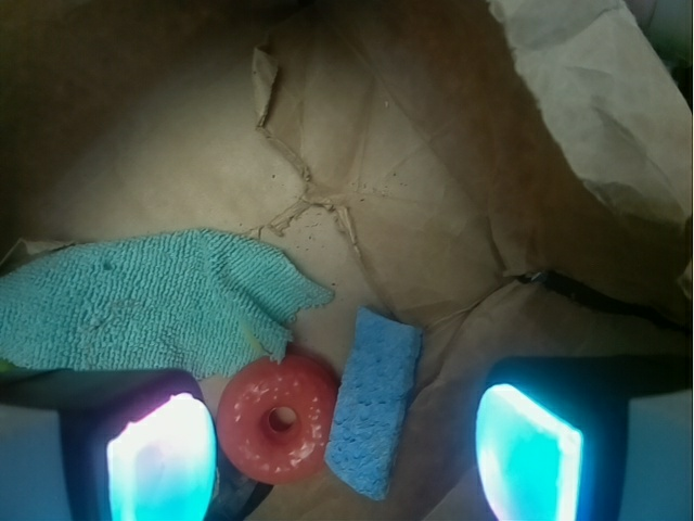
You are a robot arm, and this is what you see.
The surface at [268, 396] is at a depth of 0.168 meters.
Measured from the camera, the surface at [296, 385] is 0.169 meters away.
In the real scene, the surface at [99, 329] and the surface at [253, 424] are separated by 0.090 meters, point to point.
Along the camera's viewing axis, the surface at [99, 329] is 0.172 meters out.
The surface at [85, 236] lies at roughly 0.197 meters from the camera.
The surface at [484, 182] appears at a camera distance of 0.190 meters.
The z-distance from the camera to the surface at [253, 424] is 0.167 meters.
